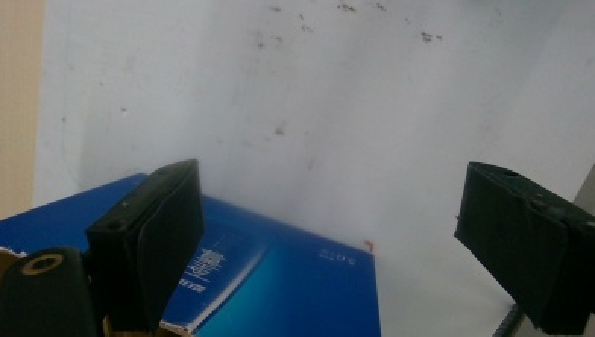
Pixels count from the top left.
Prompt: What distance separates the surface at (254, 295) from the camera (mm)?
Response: 209

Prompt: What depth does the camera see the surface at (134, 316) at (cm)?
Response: 6.8

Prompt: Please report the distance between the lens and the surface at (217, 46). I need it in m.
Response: 0.289

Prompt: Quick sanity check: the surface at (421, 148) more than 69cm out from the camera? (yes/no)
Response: No.

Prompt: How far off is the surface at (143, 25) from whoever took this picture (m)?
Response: 0.294

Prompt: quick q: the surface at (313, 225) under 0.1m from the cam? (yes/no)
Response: No.

